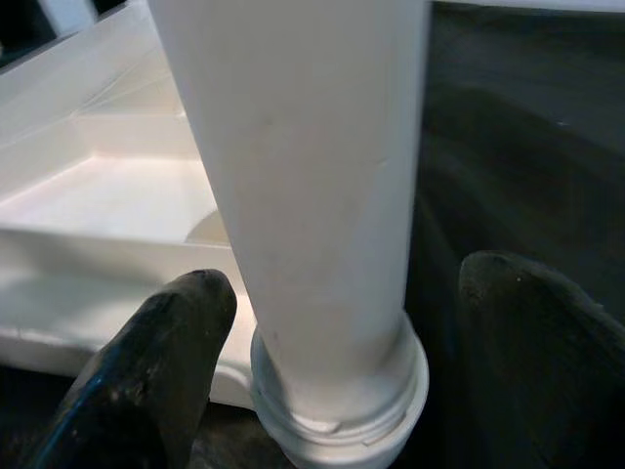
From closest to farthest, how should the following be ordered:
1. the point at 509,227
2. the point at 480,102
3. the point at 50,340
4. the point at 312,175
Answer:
1. the point at 312,175
2. the point at 50,340
3. the point at 509,227
4. the point at 480,102

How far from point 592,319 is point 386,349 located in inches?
1.60

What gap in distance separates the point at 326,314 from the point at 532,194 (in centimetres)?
17.3

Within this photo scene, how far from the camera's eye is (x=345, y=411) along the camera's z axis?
9.3 cm

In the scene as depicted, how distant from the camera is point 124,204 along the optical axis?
23.2cm

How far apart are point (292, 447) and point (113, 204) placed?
189 millimetres

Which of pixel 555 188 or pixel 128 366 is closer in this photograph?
pixel 128 366

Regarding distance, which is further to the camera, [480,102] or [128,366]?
[480,102]

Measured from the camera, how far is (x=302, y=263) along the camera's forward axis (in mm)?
66

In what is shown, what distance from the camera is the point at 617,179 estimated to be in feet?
0.69

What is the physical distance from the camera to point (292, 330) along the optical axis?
80 millimetres

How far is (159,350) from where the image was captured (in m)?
0.07

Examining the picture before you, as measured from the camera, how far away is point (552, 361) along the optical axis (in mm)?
68

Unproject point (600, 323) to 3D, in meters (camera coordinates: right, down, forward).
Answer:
(0.048, 0.016, 0.066)

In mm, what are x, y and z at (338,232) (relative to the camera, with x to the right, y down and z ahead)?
(4, 0, 62)

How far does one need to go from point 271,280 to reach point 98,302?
0.443 ft

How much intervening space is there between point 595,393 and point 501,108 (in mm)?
272

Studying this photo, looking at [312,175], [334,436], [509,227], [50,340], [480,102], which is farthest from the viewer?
[480,102]

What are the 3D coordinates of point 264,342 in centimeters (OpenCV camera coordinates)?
(-1.1, 2.6, 9.3)

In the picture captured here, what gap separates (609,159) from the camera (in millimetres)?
227

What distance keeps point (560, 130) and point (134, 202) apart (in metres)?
0.27

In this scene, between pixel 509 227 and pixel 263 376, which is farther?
pixel 509 227

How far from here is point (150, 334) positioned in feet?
0.22
